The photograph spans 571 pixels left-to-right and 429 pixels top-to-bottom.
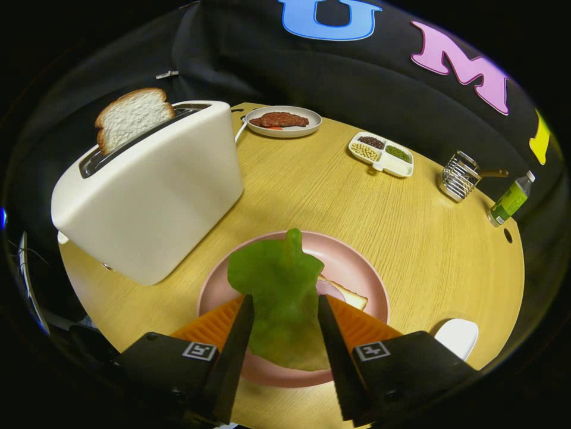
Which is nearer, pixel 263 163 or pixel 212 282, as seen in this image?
pixel 212 282

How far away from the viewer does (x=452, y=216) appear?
294 mm

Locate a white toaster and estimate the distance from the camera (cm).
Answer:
(154, 196), 14.3 cm

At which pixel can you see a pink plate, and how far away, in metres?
[366,268], 0.196 metres

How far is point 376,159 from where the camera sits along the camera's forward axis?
370mm

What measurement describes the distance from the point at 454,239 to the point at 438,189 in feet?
0.532

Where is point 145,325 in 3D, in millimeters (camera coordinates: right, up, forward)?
(-175, -152, 154)

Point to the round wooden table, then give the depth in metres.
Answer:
(410,226), 0.272 metres

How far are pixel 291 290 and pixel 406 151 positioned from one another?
482 mm

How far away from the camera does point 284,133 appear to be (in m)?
0.398

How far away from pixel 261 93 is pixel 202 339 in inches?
30.36

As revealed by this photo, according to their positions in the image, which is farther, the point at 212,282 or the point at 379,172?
the point at 379,172

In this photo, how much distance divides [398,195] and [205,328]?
14.35 inches

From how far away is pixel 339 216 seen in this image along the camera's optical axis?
10.96 inches

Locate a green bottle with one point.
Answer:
[510, 199]

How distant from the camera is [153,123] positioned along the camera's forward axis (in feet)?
0.471

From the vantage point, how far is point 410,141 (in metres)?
0.473

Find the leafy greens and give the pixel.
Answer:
(276,274)

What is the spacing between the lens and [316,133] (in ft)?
1.494

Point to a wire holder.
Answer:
(458,176)

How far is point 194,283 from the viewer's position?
0.202 meters

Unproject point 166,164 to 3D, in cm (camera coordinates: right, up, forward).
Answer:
(-10.2, 5.0, 13.9)

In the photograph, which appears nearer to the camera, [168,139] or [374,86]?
[168,139]
